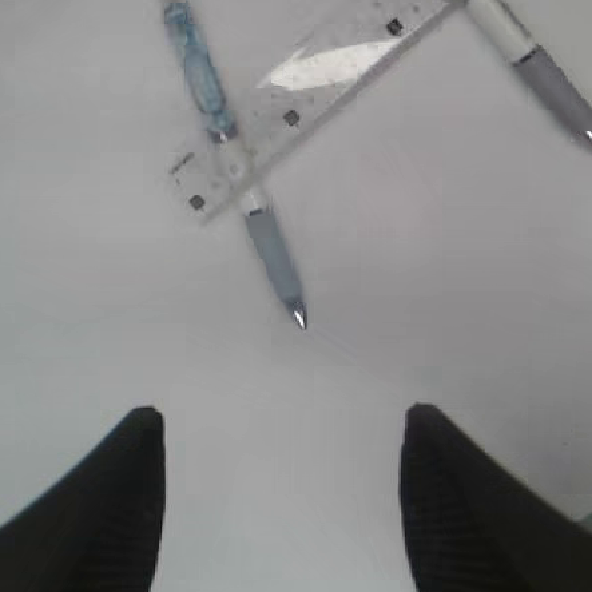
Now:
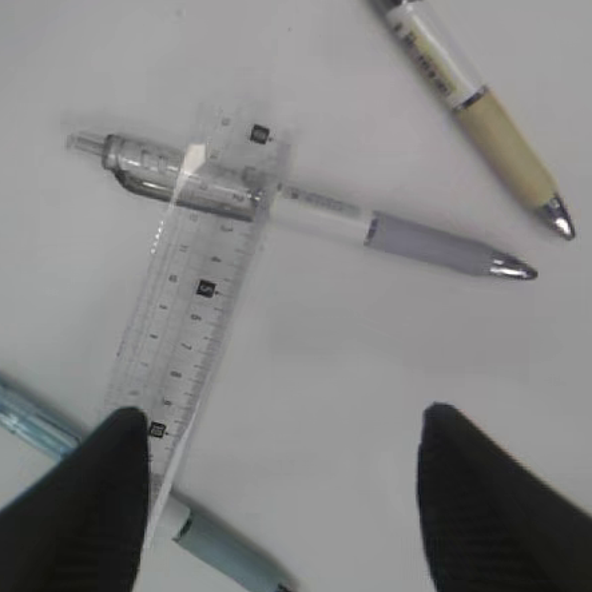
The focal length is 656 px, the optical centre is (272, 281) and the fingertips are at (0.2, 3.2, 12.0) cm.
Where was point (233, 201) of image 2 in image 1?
out of view
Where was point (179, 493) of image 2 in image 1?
[264, 189]
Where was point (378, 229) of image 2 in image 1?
[533, 58]
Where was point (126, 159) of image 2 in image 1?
out of view
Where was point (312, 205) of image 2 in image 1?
[502, 10]
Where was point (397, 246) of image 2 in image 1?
[538, 79]
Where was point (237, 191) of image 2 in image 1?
out of view
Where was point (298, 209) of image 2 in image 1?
[491, 8]
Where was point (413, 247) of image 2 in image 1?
[549, 85]
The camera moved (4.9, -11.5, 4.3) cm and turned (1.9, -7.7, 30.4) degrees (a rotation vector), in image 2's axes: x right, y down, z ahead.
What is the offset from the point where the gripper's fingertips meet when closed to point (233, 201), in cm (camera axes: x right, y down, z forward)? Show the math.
Same point in image 1: out of view, so can't triangulate
Depth ≈ 19.8 cm
Right of the camera = (x - centre x) · depth / focal length = (233 - 272) · 19.8 / 656 = -1.2 cm
Down from the camera = (y - centre y) · depth / focal length = (201 - 281) · 19.8 / 656 = -2.4 cm
Offset = (right, down, depth) - fingertips = (-1.2, -2.4, 19.8) - (0.2, 3.2, 12.0) = (-1.4, -5.6, 7.8) cm
Would the fingertips close on that exact spot? no
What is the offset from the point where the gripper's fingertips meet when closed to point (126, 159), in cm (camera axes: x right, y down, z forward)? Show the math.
Same point in image 1: out of view, so can't triangulate
Depth ≈ 19.6 cm
Right of the camera = (x - centre x) · depth / focal length = (126 - 272) · 19.6 / 656 = -4.4 cm
Down from the camera = (y - centre y) · depth / focal length = (159 - 281) · 19.6 / 656 = -3.6 cm
Offset = (right, down, depth) - fingertips = (-4.4, -3.6, 19.6) - (0.2, 3.2, 12.0) = (-4.6, -6.8, 7.6) cm
Would the fingertips close on that exact spot? no
